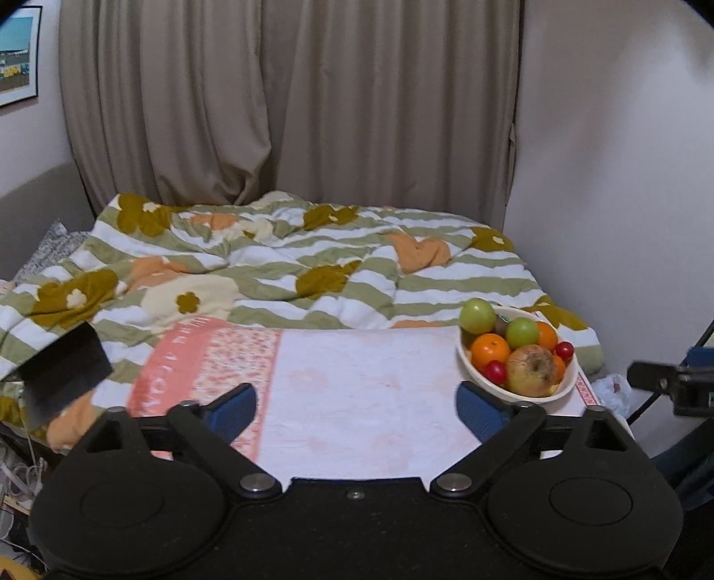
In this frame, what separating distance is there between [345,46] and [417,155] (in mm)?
604

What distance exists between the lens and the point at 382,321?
816 millimetres

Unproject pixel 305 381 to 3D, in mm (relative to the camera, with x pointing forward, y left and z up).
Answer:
(432, 69, -93)

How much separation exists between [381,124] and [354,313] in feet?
3.20

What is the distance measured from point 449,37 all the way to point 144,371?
1562mm

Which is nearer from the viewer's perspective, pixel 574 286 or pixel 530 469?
pixel 530 469

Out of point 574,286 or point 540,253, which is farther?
point 540,253

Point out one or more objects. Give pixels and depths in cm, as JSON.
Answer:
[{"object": "bowl", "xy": [567, 388], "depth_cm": 38.3}]

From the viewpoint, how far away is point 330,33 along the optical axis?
3.374ft

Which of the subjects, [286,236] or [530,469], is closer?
[530,469]

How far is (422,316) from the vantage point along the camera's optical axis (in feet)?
2.73

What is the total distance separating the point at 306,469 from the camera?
33.2 cm

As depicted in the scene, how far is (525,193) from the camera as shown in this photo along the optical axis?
1.24m

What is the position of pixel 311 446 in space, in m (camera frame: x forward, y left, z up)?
(0.355, 0.051, -0.154)

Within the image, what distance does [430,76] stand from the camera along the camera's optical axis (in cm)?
115.2

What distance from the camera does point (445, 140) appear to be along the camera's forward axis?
1.36 metres

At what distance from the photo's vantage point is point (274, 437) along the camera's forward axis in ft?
1.19

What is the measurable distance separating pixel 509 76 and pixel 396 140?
625mm
